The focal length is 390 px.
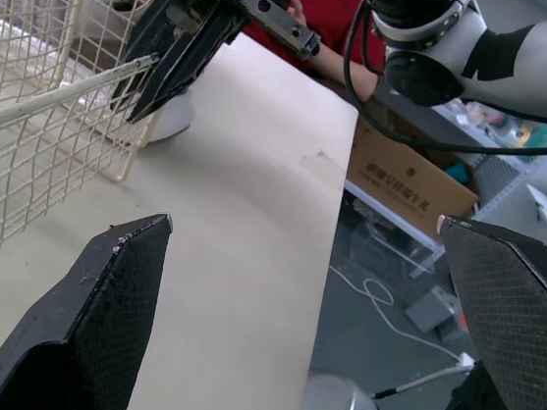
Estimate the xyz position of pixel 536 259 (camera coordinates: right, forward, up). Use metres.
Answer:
(0.046, 0.068, -0.010)

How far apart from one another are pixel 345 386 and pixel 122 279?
386 millimetres

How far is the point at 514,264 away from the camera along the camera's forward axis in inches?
2.75

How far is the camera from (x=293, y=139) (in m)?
0.47

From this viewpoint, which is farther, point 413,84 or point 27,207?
point 413,84

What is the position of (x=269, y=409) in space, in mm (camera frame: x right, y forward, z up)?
(-2, 203, -107)

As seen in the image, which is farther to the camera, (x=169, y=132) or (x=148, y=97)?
(x=169, y=132)

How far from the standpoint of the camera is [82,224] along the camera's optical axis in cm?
22.5

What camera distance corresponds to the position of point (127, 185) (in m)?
0.27

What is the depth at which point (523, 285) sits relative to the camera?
68 mm

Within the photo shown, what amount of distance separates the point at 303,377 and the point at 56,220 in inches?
6.70

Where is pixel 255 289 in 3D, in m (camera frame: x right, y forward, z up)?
(-0.012, 0.260, -0.057)

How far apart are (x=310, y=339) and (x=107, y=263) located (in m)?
0.21

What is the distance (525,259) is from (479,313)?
2.2cm

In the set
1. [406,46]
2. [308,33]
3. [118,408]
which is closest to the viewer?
[118,408]

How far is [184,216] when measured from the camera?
0.902 feet

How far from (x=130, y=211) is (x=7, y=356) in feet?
0.67

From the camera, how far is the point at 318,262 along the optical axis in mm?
321

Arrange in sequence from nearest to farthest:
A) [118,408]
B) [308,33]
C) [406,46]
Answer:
[118,408]
[308,33]
[406,46]

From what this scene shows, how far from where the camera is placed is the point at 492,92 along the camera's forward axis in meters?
0.30

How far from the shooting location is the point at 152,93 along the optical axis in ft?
0.67

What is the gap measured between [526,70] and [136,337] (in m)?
0.31

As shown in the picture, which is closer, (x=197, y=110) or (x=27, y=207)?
(x=27, y=207)
